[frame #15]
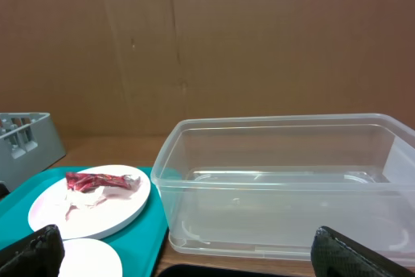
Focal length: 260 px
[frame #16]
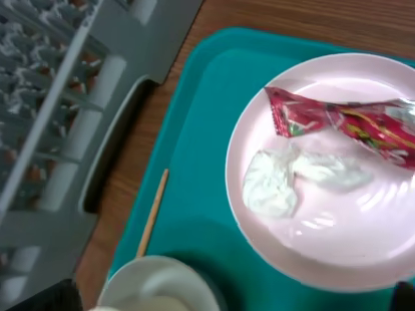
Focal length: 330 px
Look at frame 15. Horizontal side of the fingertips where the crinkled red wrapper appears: left
